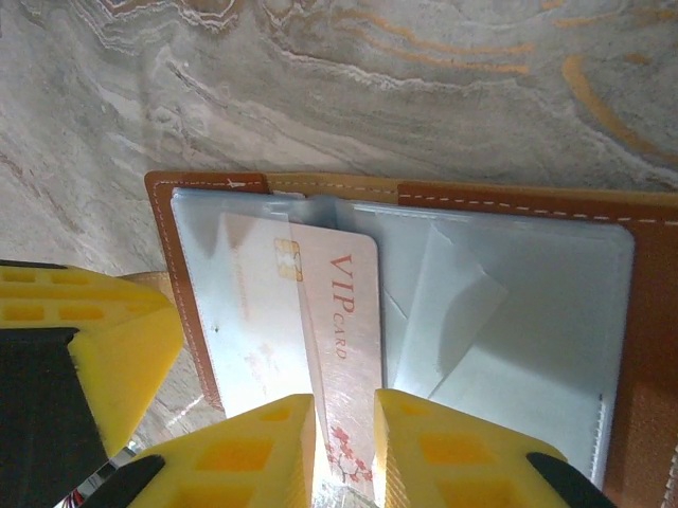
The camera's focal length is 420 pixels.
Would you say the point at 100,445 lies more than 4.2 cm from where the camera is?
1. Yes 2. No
1

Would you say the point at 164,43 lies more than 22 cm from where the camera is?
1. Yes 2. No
2

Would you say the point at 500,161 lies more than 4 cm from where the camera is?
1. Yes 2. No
1

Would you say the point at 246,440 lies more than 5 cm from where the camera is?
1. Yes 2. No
1

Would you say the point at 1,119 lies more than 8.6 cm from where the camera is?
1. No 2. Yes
2

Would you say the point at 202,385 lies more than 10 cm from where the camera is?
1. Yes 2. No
1

